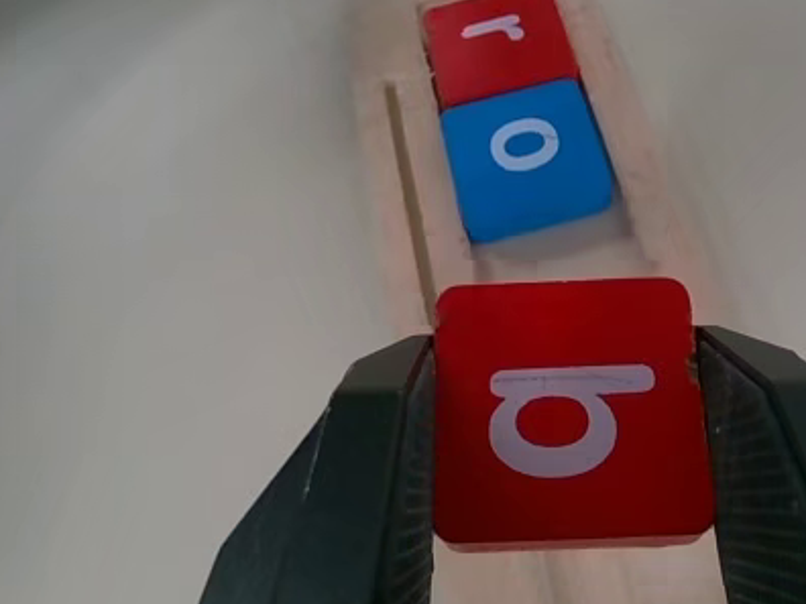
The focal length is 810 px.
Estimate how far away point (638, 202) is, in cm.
17.2
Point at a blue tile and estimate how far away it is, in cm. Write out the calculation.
Position in the image: (526, 155)
Edges: (453, 179), (599, 141)
Span in pixels = sqrt((599 - 453)^2 + (179 - 141)^2) = 151 px
True span: about 3.2 cm
Distance = focal length * true span / span in pixels = 810 * 3.2 / 151 = 17.2 cm
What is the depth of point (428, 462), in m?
0.087
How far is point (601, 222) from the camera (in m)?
0.169
